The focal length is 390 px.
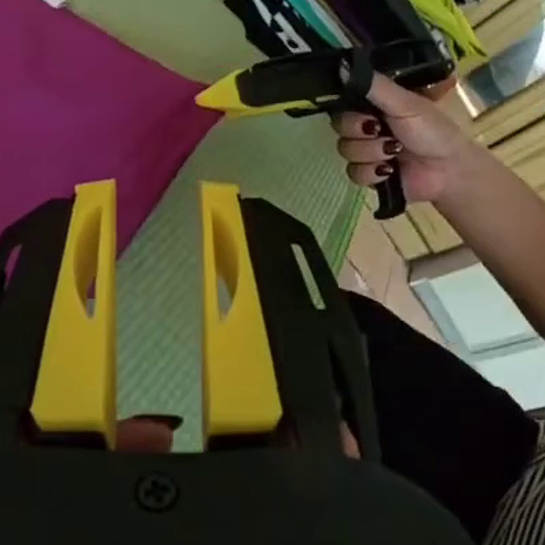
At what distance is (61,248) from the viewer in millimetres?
85

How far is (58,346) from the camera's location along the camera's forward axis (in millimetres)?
69

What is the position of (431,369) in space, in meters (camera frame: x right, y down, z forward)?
(0.169, 0.103, 0.400)

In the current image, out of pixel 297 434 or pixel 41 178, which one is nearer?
pixel 297 434

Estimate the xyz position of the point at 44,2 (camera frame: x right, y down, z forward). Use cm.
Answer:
(-19.4, -24.3, 24.8)

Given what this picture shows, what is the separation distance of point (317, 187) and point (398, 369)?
0.726 ft

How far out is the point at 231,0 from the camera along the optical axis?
1.541 ft

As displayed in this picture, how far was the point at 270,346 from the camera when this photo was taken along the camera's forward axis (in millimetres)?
82

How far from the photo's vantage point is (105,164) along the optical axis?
10.40 inches

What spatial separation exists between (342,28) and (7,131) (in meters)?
0.499

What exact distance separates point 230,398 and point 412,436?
0.335 m

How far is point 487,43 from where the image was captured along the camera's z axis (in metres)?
1.225

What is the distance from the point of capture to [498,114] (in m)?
1.462

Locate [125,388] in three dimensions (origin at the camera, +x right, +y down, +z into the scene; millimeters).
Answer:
(-93, 81, 244)

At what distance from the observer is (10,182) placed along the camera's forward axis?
0.212 m

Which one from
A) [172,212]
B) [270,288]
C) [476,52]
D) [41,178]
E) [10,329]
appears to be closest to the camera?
[10,329]

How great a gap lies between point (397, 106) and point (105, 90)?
23.1cm

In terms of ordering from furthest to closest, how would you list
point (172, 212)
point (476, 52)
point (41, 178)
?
point (476, 52) > point (172, 212) > point (41, 178)

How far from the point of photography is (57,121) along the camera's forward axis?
0.243 meters

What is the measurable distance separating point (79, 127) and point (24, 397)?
0.846ft

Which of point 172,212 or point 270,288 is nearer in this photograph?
point 270,288

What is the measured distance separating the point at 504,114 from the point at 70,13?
1.719 metres

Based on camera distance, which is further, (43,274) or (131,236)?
(131,236)
